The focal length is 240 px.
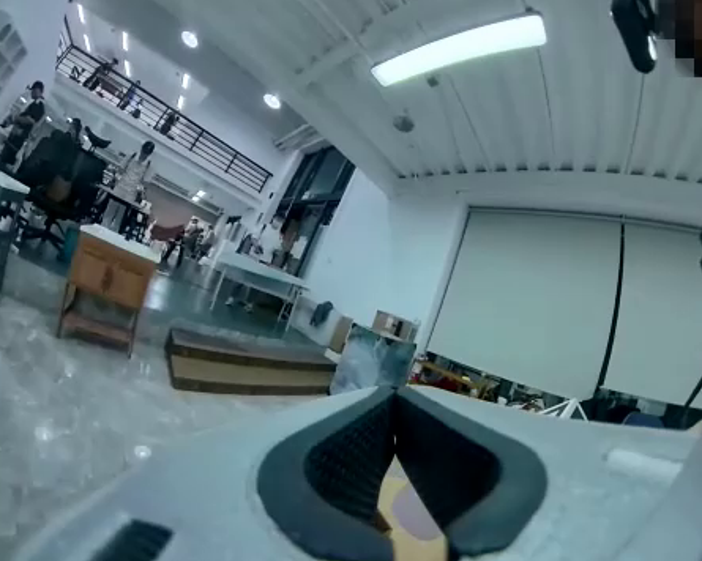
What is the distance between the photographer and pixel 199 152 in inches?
242.35

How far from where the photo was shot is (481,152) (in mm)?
2116

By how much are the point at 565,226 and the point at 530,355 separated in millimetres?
1420

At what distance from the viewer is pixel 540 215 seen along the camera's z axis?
205.6 cm

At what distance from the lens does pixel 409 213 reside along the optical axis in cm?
313.7

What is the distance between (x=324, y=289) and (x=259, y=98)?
19.979ft

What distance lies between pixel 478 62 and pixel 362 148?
72.42 inches

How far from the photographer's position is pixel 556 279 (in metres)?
1.81

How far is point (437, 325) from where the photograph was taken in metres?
2.56

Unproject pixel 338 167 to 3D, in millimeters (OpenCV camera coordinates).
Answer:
(-384, -2874, 5748)

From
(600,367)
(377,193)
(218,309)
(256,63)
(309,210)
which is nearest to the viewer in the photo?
(600,367)

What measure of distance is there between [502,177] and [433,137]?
92.6 cm

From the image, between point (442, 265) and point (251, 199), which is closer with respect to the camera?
point (442, 265)

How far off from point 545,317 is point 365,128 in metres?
2.93

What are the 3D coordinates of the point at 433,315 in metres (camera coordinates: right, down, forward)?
(0.908, 0.408, 2.540)

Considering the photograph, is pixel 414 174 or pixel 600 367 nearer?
pixel 600 367

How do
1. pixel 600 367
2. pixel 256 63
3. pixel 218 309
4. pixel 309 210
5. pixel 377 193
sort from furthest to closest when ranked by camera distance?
pixel 309 210 → pixel 377 193 → pixel 218 309 → pixel 256 63 → pixel 600 367

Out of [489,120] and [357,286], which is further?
[357,286]

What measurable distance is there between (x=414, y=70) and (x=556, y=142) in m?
1.50

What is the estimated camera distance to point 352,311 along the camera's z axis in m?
3.29

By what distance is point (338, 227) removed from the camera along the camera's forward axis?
4181mm

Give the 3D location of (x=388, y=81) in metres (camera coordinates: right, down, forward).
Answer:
(0.227, -1.476, 1.411)

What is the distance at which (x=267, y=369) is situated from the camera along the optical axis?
2.25 m
